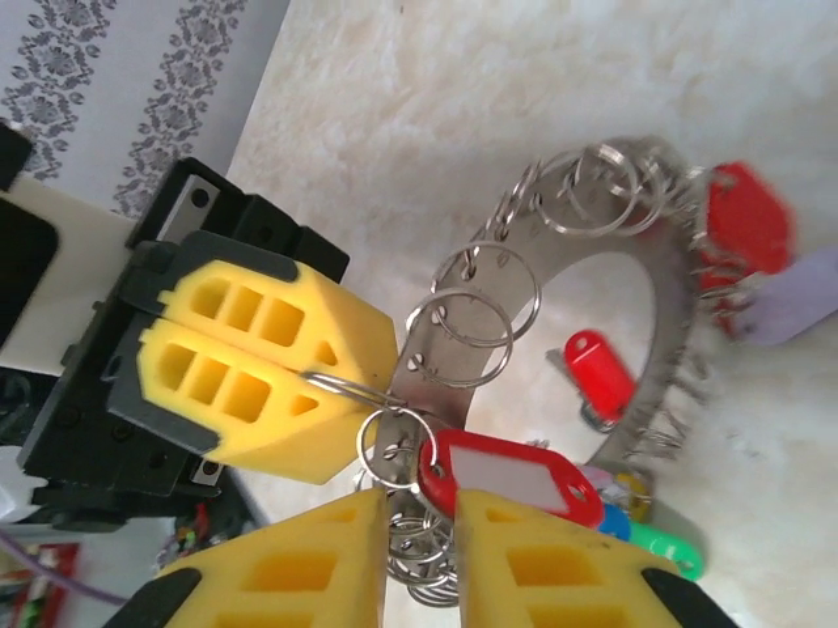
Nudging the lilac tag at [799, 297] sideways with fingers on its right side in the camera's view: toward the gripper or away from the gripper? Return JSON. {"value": "toward the gripper"}
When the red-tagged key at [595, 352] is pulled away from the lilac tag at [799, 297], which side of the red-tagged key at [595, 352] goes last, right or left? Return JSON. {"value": "right"}
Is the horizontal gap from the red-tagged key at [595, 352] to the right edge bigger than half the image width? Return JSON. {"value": "no"}
